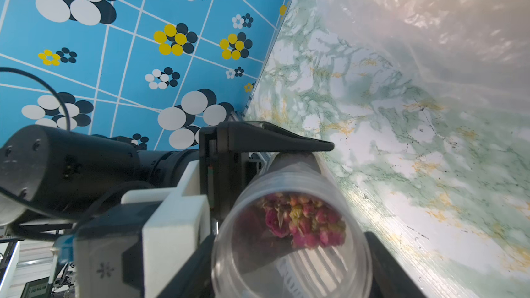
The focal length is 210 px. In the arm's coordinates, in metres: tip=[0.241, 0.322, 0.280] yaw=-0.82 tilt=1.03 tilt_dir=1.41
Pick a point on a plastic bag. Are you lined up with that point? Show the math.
Plastic bag: pixel (461, 10)
Spot straight below the gripper: (429, 211)
Gap right in the image ≈ 0.076 m
Gap up in the image ≈ 0.093 m
Image right, in the arm's axes = (cos(yaw), sin(yaw)) = (cos(-0.82), sin(-0.82)) = (0.682, -0.731)
Image up, in the arm's axes = (-sin(yaw), cos(yaw)) = (0.731, 0.682)
Move = gap right * image right + gap up * image up = 0.076 * (0.682, -0.731) + 0.093 * (0.731, 0.682) = (0.120, 0.008) m
Goal = tip + move = (0.241, 0.322) + (0.120, 0.008) = (0.361, 0.330) m
Distance to move = sqrt(0.120^2 + 0.008^2) = 0.120 m
Lined up (within 0.02 m)? 0.120 >= 0.02, so no
